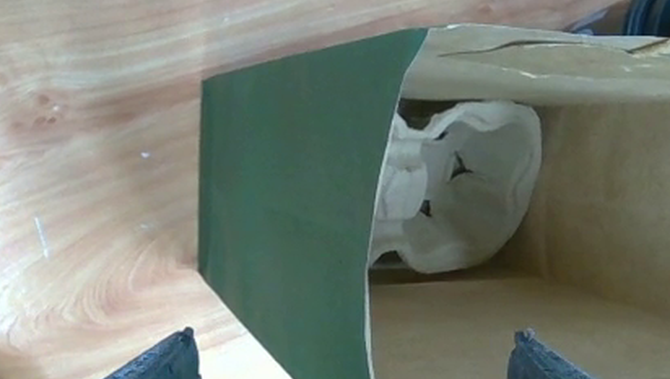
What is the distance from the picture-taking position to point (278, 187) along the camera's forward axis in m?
0.242

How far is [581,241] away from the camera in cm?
40.2

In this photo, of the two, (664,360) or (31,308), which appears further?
(31,308)

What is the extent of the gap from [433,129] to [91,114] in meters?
0.190

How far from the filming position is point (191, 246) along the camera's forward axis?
16.27 inches

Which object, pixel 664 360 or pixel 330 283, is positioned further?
pixel 664 360

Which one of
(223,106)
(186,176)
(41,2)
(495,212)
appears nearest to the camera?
(223,106)

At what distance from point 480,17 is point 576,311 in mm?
213

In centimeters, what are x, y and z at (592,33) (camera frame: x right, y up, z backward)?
(18.3, 11.0, -50.4)

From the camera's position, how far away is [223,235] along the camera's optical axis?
1.117 feet

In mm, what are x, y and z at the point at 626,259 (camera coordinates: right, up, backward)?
(155, -37, -366)

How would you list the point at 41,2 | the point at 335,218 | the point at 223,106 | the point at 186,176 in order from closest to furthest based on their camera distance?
1. the point at 335,218
2. the point at 223,106
3. the point at 41,2
4. the point at 186,176

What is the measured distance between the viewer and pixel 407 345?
0.937ft

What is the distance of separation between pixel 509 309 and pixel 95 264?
0.748 feet

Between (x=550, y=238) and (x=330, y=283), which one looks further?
(x=550, y=238)

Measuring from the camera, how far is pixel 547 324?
12.87 inches

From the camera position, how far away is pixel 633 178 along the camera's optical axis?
367 mm

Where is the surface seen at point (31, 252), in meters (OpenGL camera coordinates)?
(-0.164, -0.035, -0.383)

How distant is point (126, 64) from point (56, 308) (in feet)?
0.458

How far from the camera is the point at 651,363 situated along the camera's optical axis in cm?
26.9

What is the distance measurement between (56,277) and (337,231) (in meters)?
0.260

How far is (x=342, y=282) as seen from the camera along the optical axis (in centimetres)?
17.7

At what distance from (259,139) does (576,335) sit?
16.4 centimetres
